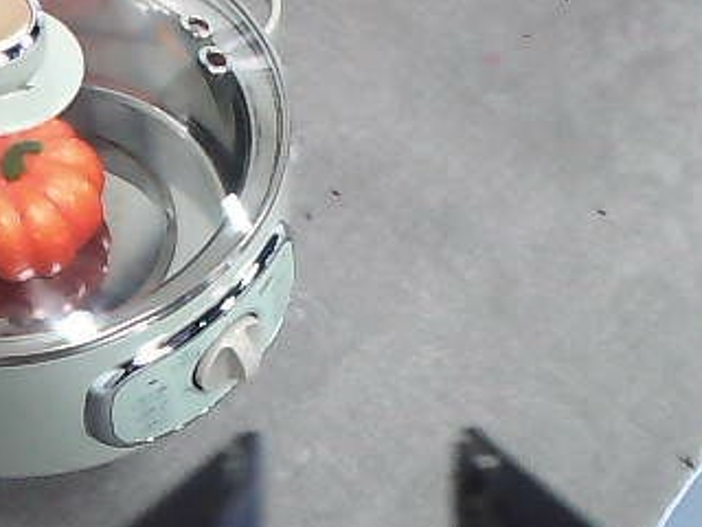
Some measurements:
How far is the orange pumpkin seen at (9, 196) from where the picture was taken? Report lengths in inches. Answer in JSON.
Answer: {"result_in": 17.2}
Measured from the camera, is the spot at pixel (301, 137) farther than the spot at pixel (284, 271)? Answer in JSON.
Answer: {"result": true}
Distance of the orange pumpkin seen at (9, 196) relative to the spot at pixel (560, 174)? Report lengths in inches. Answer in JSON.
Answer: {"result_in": 13.3}
